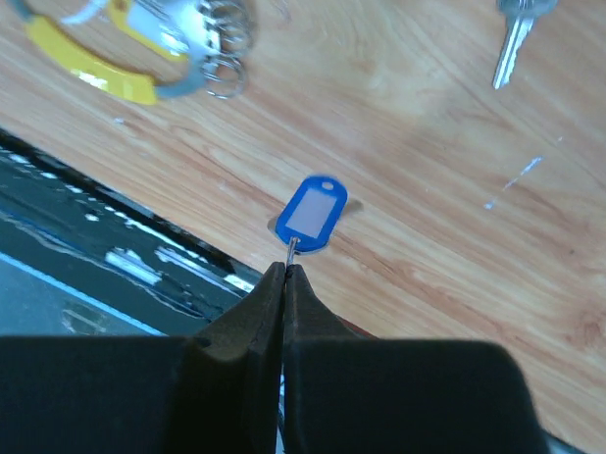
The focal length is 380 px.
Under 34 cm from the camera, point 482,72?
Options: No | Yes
Yes
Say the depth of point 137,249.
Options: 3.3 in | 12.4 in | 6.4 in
12.4 in
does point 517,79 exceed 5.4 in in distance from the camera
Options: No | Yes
Yes
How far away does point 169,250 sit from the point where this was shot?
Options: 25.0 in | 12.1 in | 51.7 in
12.1 in
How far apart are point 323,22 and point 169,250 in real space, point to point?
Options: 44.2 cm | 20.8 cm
20.8 cm
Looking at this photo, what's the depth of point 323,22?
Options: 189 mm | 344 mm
189 mm
